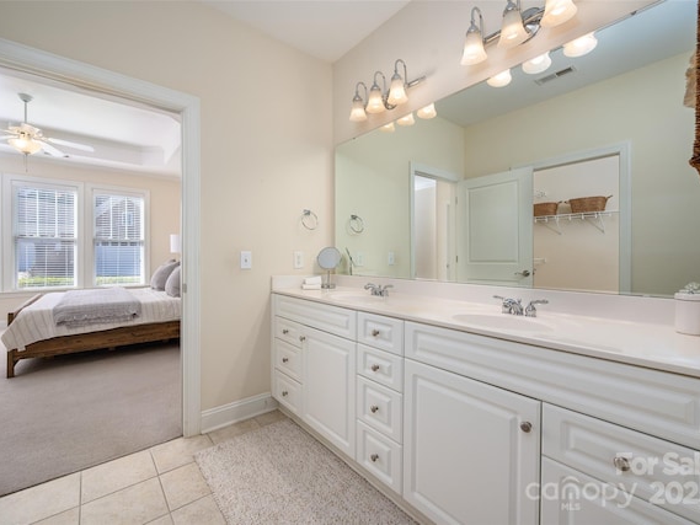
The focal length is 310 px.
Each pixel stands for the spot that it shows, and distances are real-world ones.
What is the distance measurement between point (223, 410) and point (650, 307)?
7.40 ft

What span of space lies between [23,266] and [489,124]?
642cm

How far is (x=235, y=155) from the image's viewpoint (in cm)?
208

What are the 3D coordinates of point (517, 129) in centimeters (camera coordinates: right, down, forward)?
(83, -66, 156)

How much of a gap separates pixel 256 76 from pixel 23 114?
3563 millimetres

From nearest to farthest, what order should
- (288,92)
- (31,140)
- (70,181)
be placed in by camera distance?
(288,92), (31,140), (70,181)

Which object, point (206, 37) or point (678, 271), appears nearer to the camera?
point (678, 271)

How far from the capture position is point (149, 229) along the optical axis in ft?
18.5

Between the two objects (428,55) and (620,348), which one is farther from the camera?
(428,55)

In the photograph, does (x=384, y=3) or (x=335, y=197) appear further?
(x=335, y=197)

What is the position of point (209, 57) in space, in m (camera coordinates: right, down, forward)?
(-0.89, -1.30, 1.99)

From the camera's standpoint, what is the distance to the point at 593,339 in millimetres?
895

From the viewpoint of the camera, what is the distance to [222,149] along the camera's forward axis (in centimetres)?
203

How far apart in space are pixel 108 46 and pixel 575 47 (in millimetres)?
2249

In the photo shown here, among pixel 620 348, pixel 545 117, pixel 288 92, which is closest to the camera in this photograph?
pixel 620 348

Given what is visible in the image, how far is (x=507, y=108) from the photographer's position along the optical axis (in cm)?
158

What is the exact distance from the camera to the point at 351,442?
1529 millimetres

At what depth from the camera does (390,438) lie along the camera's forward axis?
1.34 metres

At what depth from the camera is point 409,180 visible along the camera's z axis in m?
2.13

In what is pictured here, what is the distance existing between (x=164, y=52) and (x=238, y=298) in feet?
5.00

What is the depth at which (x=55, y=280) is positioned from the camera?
4882 mm

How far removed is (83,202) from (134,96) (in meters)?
4.52

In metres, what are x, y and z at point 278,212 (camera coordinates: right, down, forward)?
(-0.52, -0.37, 2.28)
